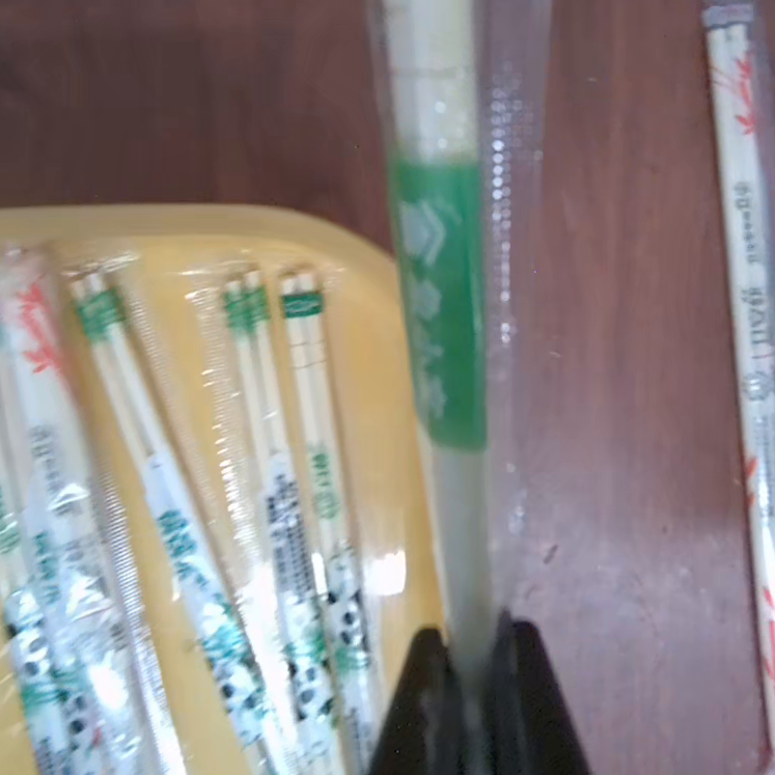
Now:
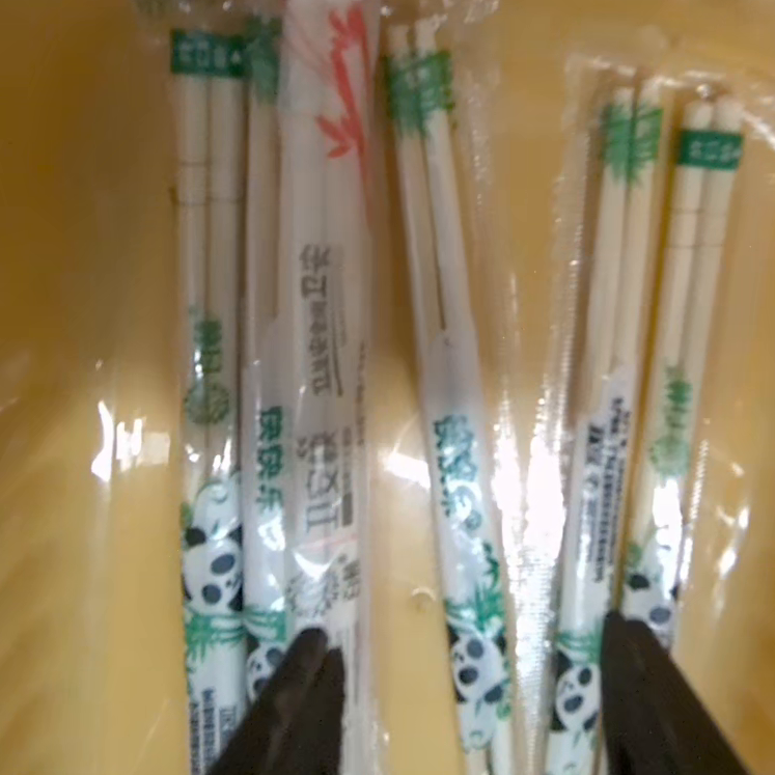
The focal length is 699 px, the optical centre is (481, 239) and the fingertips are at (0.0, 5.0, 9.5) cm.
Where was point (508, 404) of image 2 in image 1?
[211, 495]
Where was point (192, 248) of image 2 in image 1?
out of view
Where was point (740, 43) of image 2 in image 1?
[292, 241]
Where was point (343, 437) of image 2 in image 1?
[88, 541]
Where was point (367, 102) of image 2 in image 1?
[55, 334]
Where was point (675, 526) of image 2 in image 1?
[344, 551]
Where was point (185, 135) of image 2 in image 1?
out of view
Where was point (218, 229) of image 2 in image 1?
out of view
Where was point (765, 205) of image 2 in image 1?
[349, 329]
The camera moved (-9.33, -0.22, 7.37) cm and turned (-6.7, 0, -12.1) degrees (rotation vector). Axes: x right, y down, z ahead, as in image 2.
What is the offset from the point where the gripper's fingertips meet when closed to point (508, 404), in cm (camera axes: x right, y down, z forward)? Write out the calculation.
In image 1: (211, 495)
Lens distortion: small
With the camera's turn undone = (211, 495) rotated by (6.7, 0, 12.1) degrees = (181, 347)
Disparity in x = 181 - 508 = -327 px
Pixels from centre = 181 - 481 = -300 px
Depth = (focal length × move right - pixels from centre × move ahead) / disparity = (699 × (-9.33) - (-300) × 7.37) / (-327) = (-6521.67 - (-2211)) / (-327) = -4310.67 / (-327) = 13.2 cm
Right of the camera ≈ 0.5 cm
Down from the camera ≈ 2.9 cm
Offset = (right, down, depth) - fingertips = (0.5, 2.9, 13.2) - (0.0, 5.0, 9.5) = (0.5, -2.1, 3.7) cm
Would closing now pinch that exact spot? no
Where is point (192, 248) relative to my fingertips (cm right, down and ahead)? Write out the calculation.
In image 1: out of view, so can't triangulate
Depth ≈ 11.4 cm
Right of the camera = (x - centre x) × depth / focal length = (192 - 481) × 11.4 / 699 = -4.7 cm
Down from the camera = (y - centre y) × depth / focal length = (248 - 239) × 11.4 / 699 = 0.1 cm
Offset = (right, down, depth) - fingertips = (-4.7, 0.1, 11.4) - (0.0, 5.0, 9.5) = (-4.7, -4.9, 1.9) cm
Would closing now pinch that exact spot? no
